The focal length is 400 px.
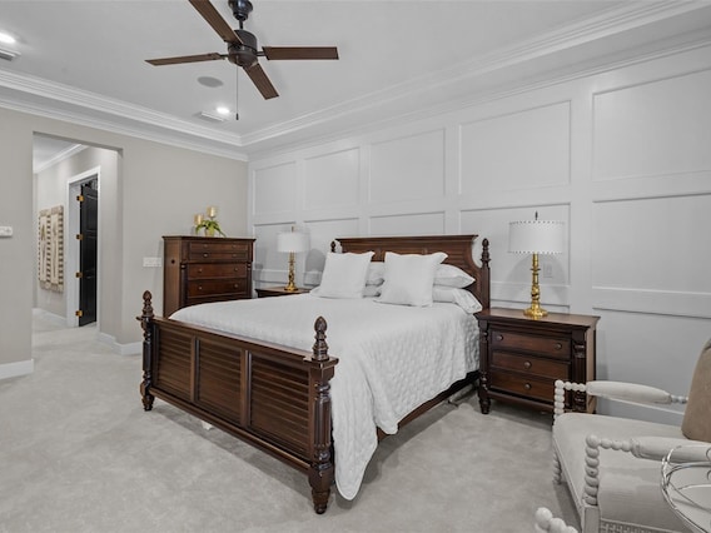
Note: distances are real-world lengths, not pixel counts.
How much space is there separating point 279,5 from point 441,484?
10.1ft

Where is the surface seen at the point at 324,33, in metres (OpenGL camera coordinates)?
(-0.22, 1.73, -2.97)

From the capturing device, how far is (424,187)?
403 centimetres

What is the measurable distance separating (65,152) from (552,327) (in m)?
7.44

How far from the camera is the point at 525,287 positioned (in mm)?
3350

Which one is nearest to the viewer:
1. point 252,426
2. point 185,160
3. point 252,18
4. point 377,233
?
point 252,426

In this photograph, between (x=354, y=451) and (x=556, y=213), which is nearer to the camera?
(x=354, y=451)

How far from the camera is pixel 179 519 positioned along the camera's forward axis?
183 cm

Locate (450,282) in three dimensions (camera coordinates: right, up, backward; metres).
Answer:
(0.84, -0.14, -3.48)

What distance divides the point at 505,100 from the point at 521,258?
140cm

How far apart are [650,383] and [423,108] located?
10.0 ft

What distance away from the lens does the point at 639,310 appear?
2.82 metres

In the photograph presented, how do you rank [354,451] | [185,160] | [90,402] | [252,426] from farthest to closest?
1. [185,160]
2. [90,402]
3. [252,426]
4. [354,451]

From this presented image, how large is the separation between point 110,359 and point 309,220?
2783 millimetres

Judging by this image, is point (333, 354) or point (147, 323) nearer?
point (333, 354)

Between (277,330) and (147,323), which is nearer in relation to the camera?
(277,330)

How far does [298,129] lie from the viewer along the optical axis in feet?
15.7

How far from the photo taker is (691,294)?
2600 millimetres

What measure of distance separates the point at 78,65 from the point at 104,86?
1.44ft

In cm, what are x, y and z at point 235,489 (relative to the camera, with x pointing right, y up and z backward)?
(-61, -114, -207)

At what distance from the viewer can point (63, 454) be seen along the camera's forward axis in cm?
244

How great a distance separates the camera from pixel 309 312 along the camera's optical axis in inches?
113

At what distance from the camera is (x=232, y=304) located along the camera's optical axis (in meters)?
3.19
